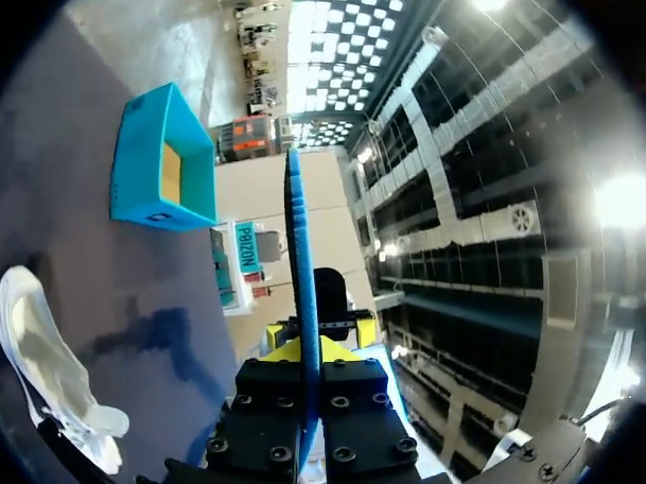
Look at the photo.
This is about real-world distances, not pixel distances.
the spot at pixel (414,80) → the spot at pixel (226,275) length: 802 cm
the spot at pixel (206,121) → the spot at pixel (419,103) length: 643 cm
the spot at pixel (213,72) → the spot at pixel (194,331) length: 498 cm
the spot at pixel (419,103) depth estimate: 592 cm
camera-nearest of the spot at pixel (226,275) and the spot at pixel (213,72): The spot at pixel (226,275)
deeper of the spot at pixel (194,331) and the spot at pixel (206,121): The spot at pixel (206,121)
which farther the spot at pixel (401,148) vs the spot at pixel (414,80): The spot at pixel (401,148)
